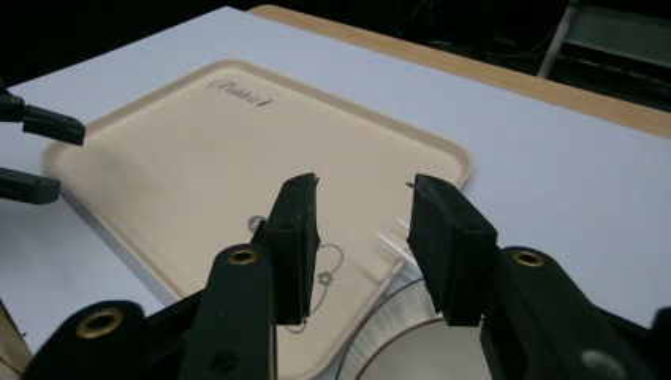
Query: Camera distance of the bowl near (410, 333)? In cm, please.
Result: 15.6
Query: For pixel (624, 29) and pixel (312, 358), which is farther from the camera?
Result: pixel (624, 29)
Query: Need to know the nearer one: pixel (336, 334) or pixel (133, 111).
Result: pixel (336, 334)
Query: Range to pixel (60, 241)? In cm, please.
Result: 29.2
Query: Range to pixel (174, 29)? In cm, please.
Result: 58.7
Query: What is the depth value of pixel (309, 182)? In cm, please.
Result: 9.8
